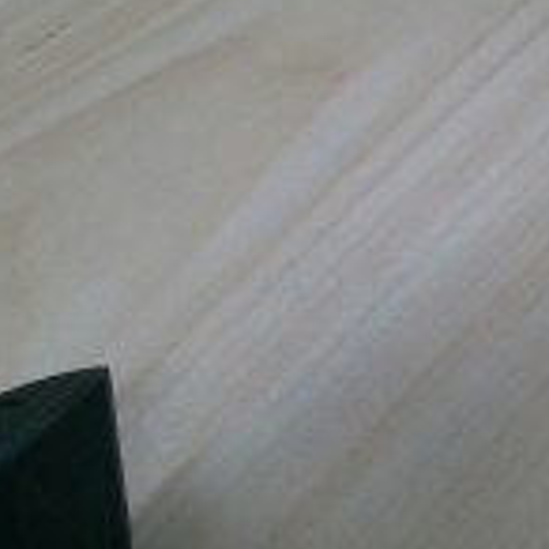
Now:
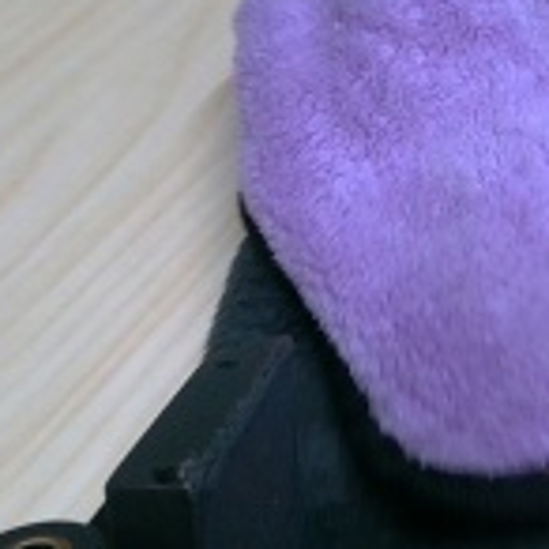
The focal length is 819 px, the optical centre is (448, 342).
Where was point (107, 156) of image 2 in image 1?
out of view
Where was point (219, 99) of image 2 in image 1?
out of view
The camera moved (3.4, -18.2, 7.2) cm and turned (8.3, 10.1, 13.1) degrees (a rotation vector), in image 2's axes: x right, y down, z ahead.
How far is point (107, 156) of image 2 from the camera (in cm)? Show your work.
Match in image 1: out of view, so can't triangulate
Depth by eye ≈ 21.0 cm
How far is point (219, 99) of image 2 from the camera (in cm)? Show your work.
Match in image 1: out of view, so can't triangulate
Depth by eye ≈ 22.5 cm
